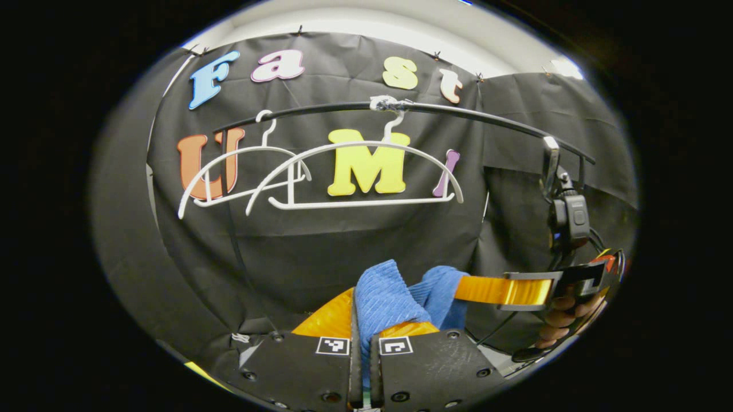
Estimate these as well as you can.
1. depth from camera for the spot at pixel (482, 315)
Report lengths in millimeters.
770 millimeters
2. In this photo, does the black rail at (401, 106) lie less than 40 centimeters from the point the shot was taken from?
yes
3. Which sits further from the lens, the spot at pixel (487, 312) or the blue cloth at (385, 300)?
the spot at pixel (487, 312)
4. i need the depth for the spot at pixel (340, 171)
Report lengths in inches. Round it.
26 inches
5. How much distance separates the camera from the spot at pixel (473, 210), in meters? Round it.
0.91 meters
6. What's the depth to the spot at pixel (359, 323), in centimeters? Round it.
8 centimeters
